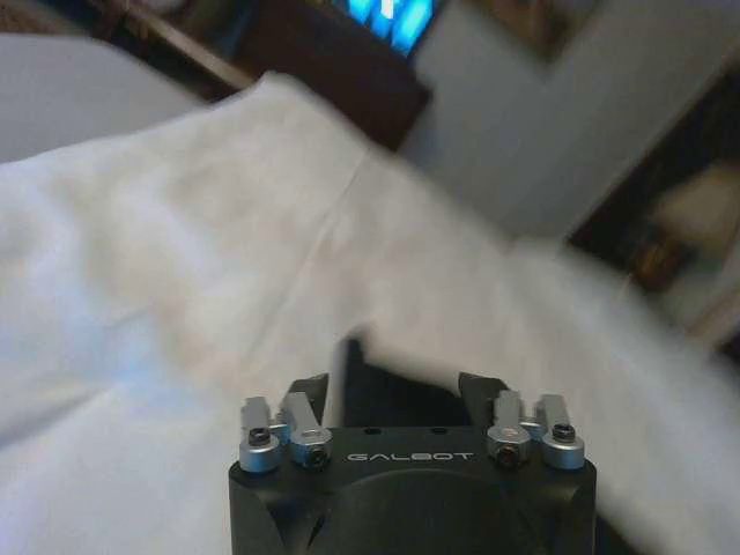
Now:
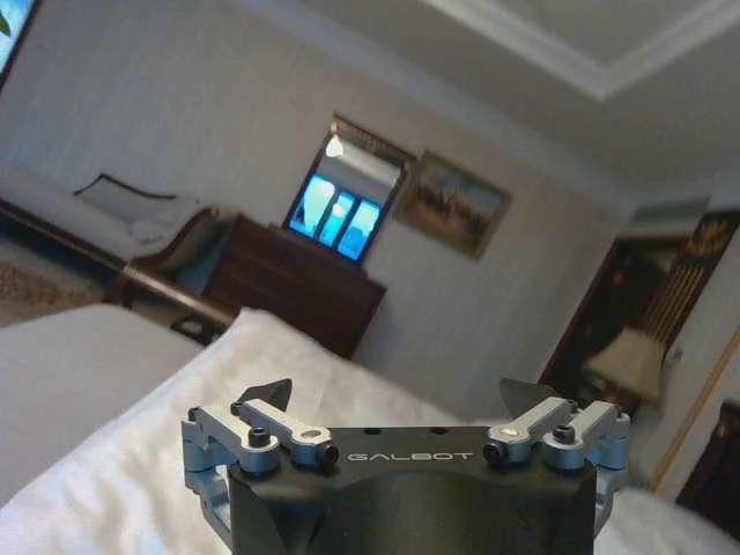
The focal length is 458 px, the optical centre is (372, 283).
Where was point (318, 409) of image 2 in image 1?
[347, 188]
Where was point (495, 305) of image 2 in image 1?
[557, 128]
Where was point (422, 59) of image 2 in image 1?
out of view
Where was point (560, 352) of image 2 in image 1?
[617, 190]
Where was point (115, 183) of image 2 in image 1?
out of view
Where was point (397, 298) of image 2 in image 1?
[448, 102]
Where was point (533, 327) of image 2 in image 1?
[595, 159]
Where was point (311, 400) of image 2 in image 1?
[340, 177]
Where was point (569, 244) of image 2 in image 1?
[668, 59]
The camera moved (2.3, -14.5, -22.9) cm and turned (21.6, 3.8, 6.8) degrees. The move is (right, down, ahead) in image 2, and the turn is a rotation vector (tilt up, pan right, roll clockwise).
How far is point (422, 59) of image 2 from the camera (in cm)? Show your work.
In image 1: out of view, so can't triangulate
Depth by eye ≈ 331.8 cm
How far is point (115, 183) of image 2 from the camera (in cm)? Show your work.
In image 1: out of view, so can't triangulate
Depth by eye ≈ 347.4 cm
